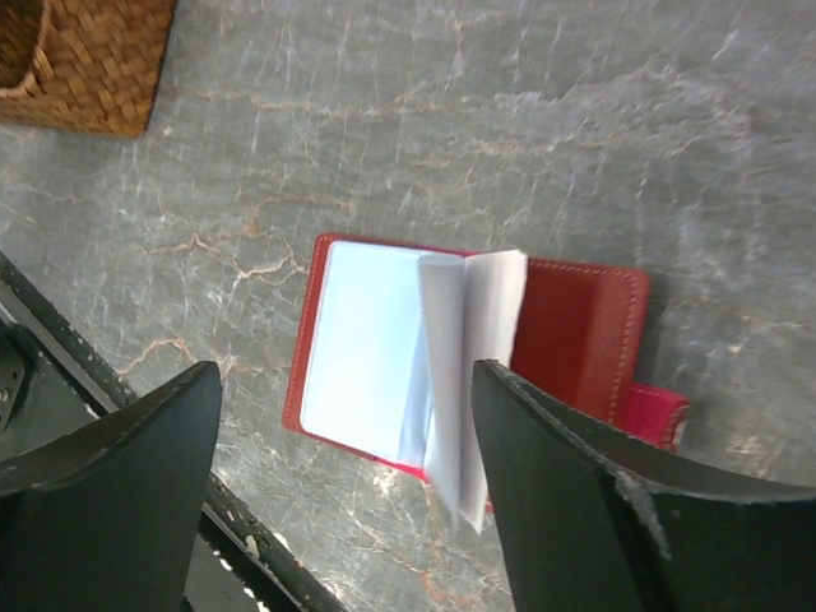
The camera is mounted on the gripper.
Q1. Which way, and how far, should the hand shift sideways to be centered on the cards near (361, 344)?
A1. 6 mm right

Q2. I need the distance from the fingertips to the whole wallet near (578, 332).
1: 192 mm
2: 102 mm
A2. 2

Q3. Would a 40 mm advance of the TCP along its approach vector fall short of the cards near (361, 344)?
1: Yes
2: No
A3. 1

